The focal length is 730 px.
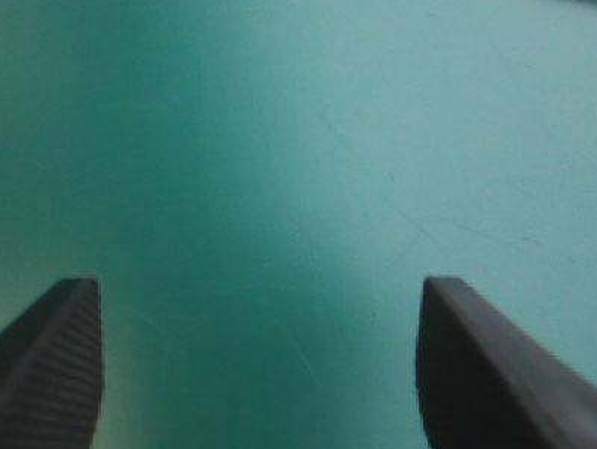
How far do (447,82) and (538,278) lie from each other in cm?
9.0

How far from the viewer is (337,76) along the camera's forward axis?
1.064ft

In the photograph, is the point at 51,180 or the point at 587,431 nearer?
the point at 587,431

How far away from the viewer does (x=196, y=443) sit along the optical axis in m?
0.314

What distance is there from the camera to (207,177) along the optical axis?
323 mm

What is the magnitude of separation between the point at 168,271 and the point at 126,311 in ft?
0.080

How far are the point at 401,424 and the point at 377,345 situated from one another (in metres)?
0.031

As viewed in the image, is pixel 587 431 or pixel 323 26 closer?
pixel 587 431

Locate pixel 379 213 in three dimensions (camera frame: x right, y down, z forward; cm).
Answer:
(3.5, -0.5, 32.0)

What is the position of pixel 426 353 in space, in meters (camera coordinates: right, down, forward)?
(0.020, 0.020, 0.120)

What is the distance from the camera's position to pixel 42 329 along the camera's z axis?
0.097 metres

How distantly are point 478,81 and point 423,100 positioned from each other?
0.083ft

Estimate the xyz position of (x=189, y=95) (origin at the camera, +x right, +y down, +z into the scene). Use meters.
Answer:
(-0.049, -0.058, 0.326)

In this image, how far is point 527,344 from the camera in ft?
0.325

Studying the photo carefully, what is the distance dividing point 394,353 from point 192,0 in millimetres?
180

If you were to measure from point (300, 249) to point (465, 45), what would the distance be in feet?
0.380

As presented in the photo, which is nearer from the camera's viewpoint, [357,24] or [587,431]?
[587,431]

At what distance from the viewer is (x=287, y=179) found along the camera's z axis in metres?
0.322

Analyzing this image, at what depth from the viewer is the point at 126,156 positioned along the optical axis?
32.5 cm

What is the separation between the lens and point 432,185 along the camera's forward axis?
320 millimetres

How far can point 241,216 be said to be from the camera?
12.65 inches
